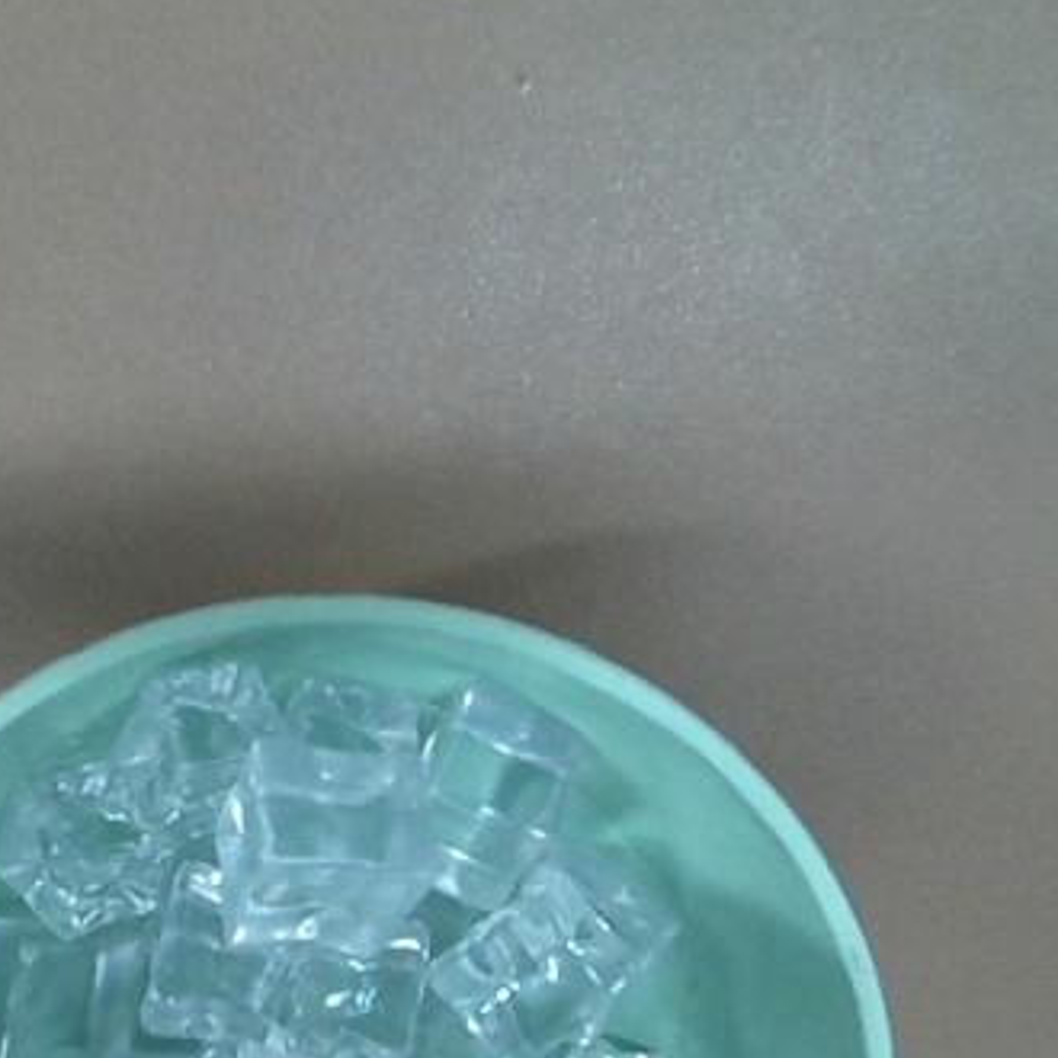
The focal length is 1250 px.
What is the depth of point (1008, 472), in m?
0.18
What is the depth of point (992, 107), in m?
0.17
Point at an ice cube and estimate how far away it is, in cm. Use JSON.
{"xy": [78, 851], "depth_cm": 17.3}
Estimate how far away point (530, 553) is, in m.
0.19
